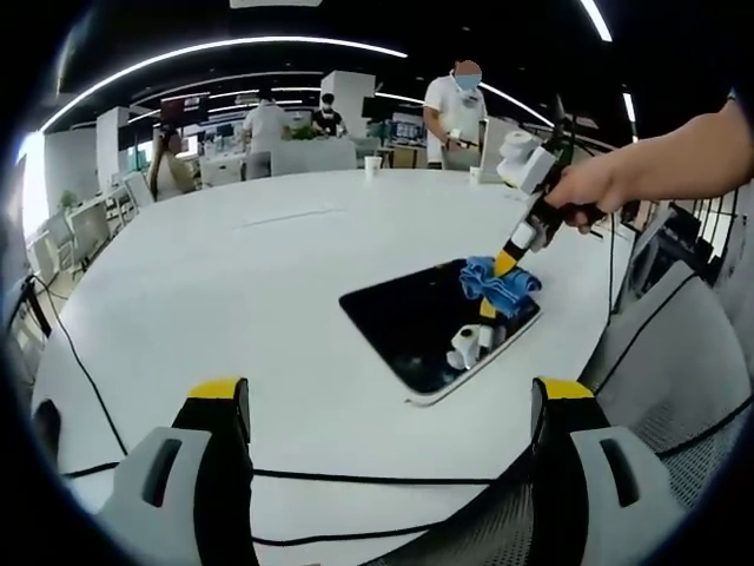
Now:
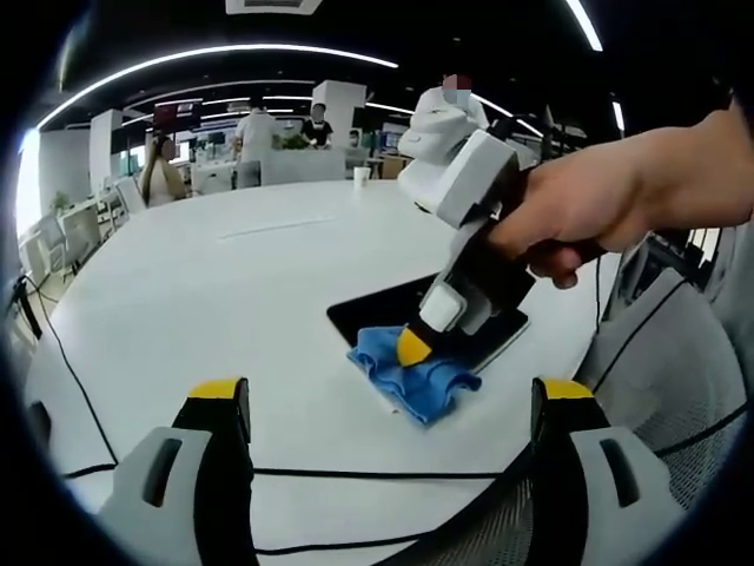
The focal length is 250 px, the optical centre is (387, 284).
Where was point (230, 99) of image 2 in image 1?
[237, 92]
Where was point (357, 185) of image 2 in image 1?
[369, 174]
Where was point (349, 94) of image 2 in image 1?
[358, 85]
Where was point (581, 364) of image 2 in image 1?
[593, 357]
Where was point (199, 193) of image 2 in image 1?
[209, 186]
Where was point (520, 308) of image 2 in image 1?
[534, 298]
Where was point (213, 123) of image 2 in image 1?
[221, 116]
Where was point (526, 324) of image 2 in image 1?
[537, 315]
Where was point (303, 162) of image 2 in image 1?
[313, 152]
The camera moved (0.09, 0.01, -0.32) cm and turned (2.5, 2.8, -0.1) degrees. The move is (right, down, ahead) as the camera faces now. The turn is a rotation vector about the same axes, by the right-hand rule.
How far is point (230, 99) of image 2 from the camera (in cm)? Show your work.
Same point in image 1: (237, 92)
Lens distortion: too large to triangulate
Estimated depth ≈ 344.1 cm
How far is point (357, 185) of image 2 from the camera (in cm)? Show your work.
Same point in image 1: (369, 174)
Lens distortion: too large to triangulate
Estimated depth ≈ 101.7 cm
